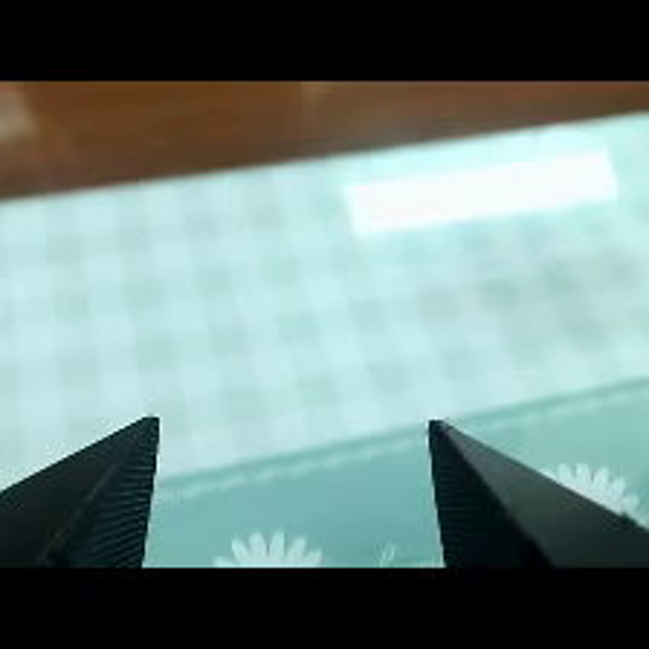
Operator: Find the distance between the point at [609, 279] and the point at [543, 349].
A: 8 cm B: 13 cm C: 24 cm D: 42 cm
Robot: B: 13 cm
Operator: What is the direct line distance between the point at [262, 111] and the point at [123, 160]?
A: 19 cm B: 38 cm
Robot: A: 19 cm
Operator: How far is the point at [609, 279] from me, looking through this camera?
A: 135 cm B: 80 cm
Robot: B: 80 cm
